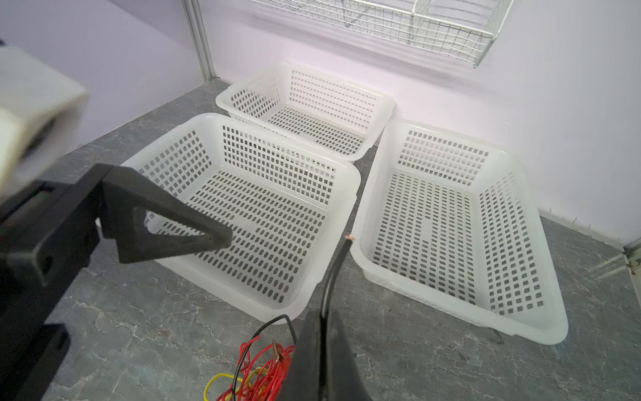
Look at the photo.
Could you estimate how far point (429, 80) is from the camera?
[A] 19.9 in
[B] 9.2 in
[A] 19.9 in
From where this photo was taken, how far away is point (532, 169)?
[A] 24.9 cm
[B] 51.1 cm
[B] 51.1 cm
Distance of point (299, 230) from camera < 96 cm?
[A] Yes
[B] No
[A] Yes
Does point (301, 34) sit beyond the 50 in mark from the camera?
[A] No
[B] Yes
[A] No
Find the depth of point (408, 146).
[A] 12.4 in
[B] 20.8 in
[B] 20.8 in
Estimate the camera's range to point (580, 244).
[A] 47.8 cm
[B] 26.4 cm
[A] 47.8 cm
